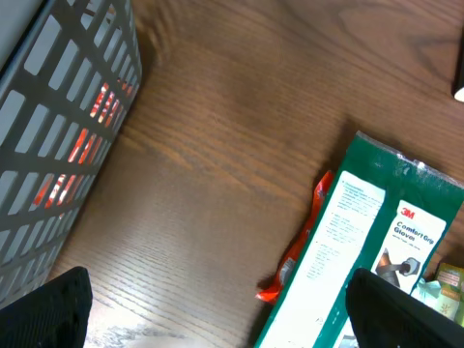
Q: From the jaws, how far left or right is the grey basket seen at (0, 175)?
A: left: 101 mm
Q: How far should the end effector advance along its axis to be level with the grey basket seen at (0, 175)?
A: 61 mm
